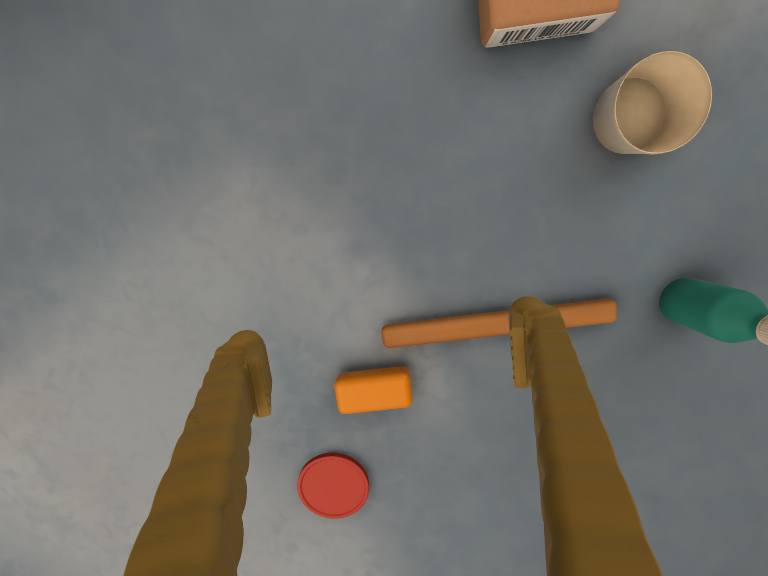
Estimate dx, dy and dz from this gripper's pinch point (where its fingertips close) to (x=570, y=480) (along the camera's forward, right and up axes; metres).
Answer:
(-0.145, 0.039, -0.009)

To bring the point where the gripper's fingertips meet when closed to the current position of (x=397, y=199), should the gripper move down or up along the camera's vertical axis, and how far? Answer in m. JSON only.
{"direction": "up", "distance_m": 0.144}

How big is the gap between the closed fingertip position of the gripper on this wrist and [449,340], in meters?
0.279

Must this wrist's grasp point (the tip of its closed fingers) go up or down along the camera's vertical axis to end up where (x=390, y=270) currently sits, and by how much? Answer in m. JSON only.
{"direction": "up", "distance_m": 0.057}

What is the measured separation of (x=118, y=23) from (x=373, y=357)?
500 millimetres

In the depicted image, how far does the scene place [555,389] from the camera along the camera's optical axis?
12.8 cm

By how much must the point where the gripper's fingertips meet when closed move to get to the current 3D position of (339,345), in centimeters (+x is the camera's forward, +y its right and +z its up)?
(29.0, -6.2, -4.3)

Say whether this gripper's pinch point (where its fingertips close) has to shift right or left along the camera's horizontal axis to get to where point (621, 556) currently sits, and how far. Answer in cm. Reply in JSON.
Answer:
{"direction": "right", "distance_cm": 3.9}

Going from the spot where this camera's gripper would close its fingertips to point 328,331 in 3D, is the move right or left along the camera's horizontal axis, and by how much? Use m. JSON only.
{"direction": "left", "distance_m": 0.077}

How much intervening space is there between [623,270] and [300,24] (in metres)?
0.492

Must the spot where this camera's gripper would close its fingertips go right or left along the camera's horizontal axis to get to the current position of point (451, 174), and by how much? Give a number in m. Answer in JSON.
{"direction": "right", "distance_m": 0.080}

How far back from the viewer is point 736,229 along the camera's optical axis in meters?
0.480

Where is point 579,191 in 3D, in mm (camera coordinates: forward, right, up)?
(474, 240, 119)

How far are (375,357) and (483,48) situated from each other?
398 mm

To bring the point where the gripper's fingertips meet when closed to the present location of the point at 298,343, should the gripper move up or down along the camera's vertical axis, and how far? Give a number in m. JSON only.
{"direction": "down", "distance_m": 0.041}

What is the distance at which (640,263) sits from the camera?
491 millimetres

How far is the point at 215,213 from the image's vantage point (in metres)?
0.487

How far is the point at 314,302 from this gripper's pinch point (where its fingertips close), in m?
0.294

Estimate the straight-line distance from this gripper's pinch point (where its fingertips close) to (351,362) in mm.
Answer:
306

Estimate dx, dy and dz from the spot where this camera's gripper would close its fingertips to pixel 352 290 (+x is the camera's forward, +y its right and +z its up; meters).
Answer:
(0.274, -0.044, 0.031)
